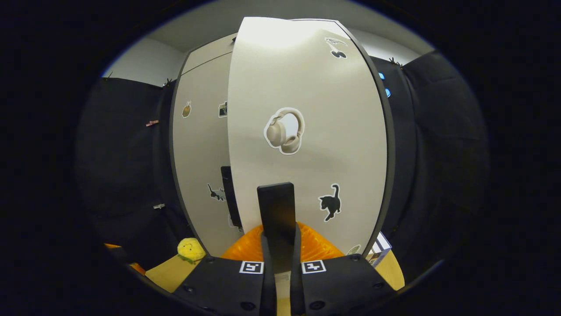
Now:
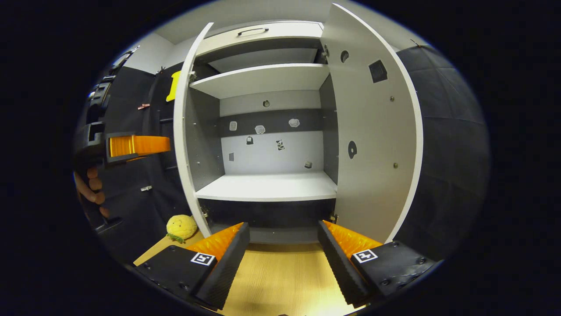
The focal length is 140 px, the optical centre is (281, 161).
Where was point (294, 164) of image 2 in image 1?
hidden
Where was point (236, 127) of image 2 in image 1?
hidden
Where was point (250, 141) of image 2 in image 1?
hidden
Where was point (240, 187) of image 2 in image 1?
hidden
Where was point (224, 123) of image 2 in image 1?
hidden
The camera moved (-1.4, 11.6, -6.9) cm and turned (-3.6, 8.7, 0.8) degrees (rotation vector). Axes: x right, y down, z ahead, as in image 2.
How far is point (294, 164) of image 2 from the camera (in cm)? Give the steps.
In image 1: hidden, so can't triangulate
Depth: about 63.9 cm
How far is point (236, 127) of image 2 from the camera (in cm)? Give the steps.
In image 1: hidden, so can't triangulate
Depth: about 62.1 cm
